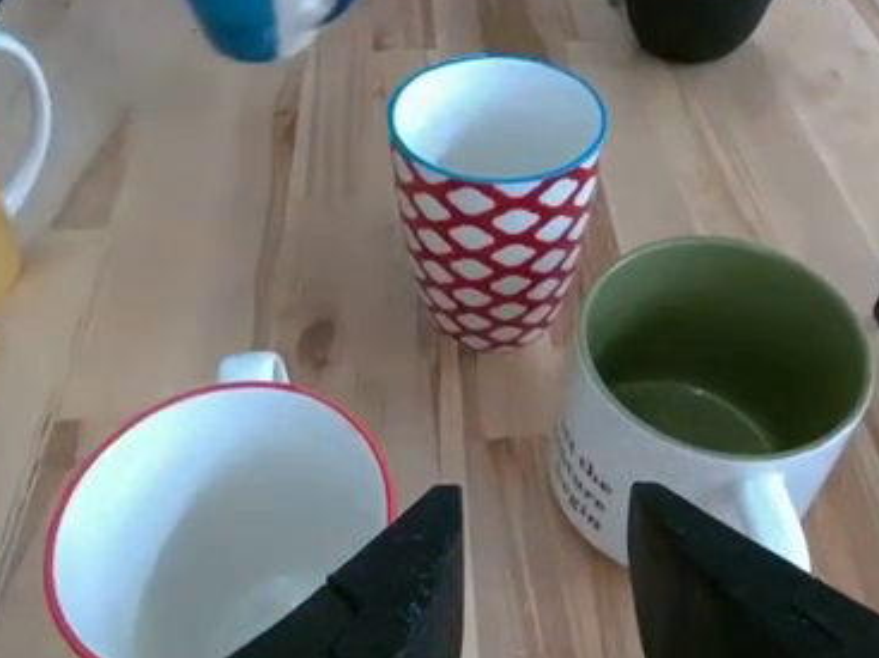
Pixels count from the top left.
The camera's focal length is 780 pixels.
Operator: If the arm picks up objects in order from the left of the image to the right, which does it grab first, the olive-lined mug at (717,407) or the red-patterned mug at (496,192)?
Robot: the red-patterned mug
Operator: If you pan a magnifier upward starting at the photo's bottom edge, which of the olive-lined mug at (717,407) or the red-patterned mug at (496,192) does it pass over first?
Robot: the olive-lined mug
Operator: Which way should the camera pan to push the olive-lined mug at (717,407) out of the frame as quickly as possible: left or right?
Robot: left
Operator: Suppose someone exchanges the positions of the red-rimmed mug at (214,539) and the red-patterned mug at (496,192); where would the red-patterned mug at (496,192) sit relative to the red-rimmed mug at (214,539) in the photo, left or right?
Robot: left
Operator: Say the red-rimmed mug at (214,539) is blown leftward. Does it drift toward the edge or the middle of the image?
Robot: the edge
